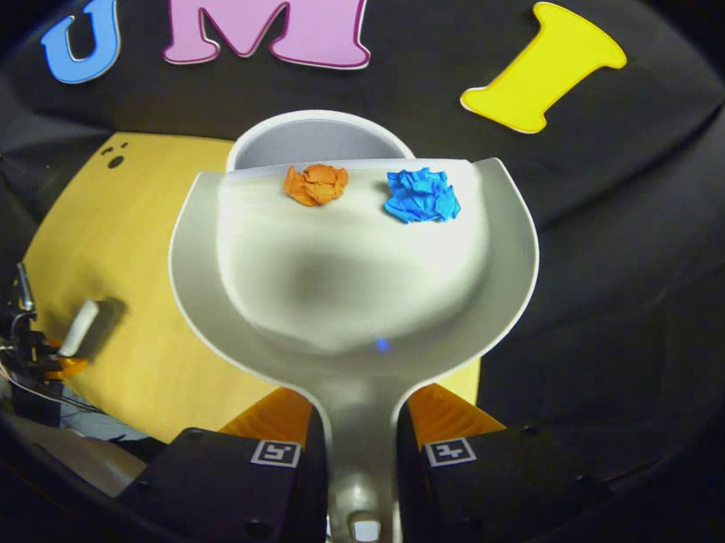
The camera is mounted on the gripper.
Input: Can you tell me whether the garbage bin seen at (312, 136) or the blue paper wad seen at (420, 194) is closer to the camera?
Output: When the garbage bin seen at (312, 136) and the blue paper wad seen at (420, 194) are compared by distance to the camera, the closer is the blue paper wad.
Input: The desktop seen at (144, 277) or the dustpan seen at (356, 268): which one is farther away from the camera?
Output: In this photo, of the desktop seen at (144, 277) and the dustpan seen at (356, 268), the more distant one is the desktop.
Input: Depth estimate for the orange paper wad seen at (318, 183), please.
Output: The orange paper wad seen at (318, 183) appears at a camera distance of 17.8 cm.
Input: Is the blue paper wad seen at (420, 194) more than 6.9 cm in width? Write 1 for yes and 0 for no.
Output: 0
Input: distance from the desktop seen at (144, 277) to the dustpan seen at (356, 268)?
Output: Measured point to point, the desktop seen at (144, 277) and the dustpan seen at (356, 268) are 45.4 cm apart.
